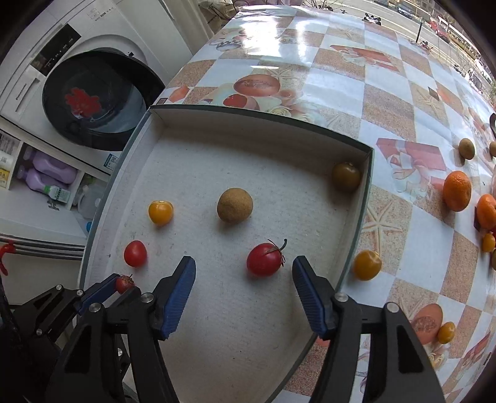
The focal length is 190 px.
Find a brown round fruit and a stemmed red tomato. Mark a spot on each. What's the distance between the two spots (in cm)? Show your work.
Brown round fruit: at (235, 205), depth ≈ 12.5 cm
Stemmed red tomato: at (265, 259), depth ≈ 11.7 cm
Offset across the image ≈ 3.9 cm
Depth offset = 12.5 − 11.7 = 0.8 cm
Distance = √(offset across the image² + depth offset²) = √(3.9² + 0.8²) = 4.0 cm
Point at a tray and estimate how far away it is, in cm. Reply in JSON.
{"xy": [356, 214], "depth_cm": 10.3}
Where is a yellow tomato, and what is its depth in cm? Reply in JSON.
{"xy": [160, 211], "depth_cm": 14.3}
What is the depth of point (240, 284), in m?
0.133
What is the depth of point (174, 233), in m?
0.155
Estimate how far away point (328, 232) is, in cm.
12.8
